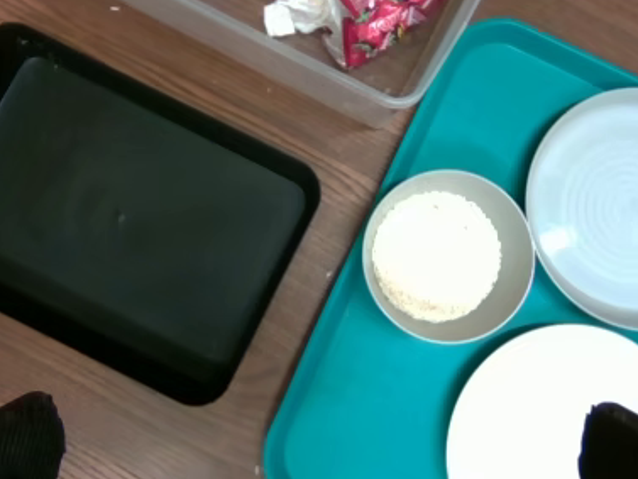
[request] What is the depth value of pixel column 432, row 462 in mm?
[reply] 414mm.
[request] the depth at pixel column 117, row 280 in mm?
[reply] 417mm.
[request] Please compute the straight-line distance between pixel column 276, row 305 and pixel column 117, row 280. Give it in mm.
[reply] 122mm.
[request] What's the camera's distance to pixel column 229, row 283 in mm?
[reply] 419mm.
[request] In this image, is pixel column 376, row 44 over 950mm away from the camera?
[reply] No.
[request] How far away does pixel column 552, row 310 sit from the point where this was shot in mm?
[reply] 425mm.
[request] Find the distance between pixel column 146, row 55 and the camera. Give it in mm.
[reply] 432mm.
